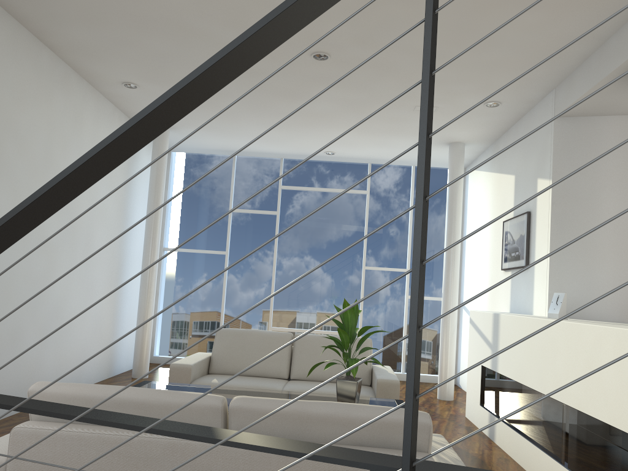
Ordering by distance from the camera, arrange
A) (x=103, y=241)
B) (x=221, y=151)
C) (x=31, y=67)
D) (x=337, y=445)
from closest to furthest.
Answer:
(x=337, y=445)
(x=31, y=67)
(x=103, y=241)
(x=221, y=151)

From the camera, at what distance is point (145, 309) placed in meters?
5.10

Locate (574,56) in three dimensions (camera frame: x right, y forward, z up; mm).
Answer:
(1549, 3234, 1152)

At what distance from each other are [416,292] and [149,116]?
0.38 m

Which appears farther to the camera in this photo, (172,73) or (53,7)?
(172,73)

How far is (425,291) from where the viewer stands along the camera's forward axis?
6.09m

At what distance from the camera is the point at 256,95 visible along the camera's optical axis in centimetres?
424

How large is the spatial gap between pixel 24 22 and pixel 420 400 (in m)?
4.14

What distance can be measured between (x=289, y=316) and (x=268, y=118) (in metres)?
2.32

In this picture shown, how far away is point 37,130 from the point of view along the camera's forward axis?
354cm

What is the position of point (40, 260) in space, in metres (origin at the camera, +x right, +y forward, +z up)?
(-1.85, 3.69, -0.08)

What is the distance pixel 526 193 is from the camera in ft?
13.6

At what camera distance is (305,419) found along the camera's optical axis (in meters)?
1.66

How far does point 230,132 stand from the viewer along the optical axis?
209 inches

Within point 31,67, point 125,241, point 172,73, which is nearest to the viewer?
point 31,67

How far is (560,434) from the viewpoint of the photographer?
2.66 m

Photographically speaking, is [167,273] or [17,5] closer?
[17,5]

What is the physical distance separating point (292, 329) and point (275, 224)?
1.20 m

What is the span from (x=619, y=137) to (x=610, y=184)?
0.32 metres

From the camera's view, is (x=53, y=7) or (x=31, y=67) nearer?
(x=53, y=7)

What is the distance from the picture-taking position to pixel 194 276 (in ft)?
20.2

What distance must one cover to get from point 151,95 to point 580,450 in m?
3.85

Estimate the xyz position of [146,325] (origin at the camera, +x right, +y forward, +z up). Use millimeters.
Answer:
(-1571, 5091, -708)
